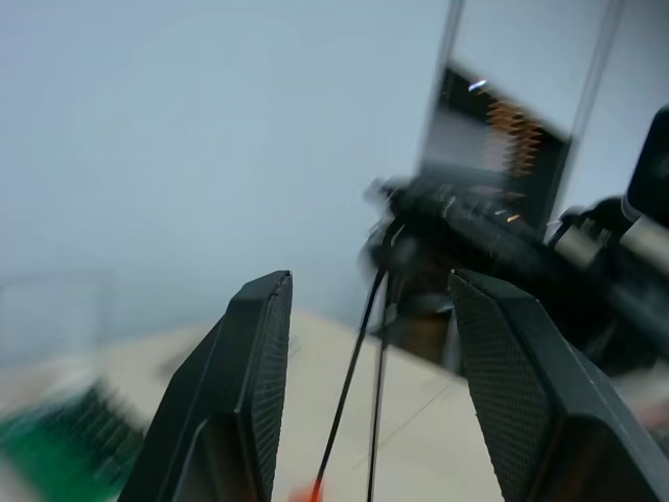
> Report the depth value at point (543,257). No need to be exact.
13 centimetres.
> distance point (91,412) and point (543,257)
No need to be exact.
46 centimetres.
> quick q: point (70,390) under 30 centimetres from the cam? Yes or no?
No.
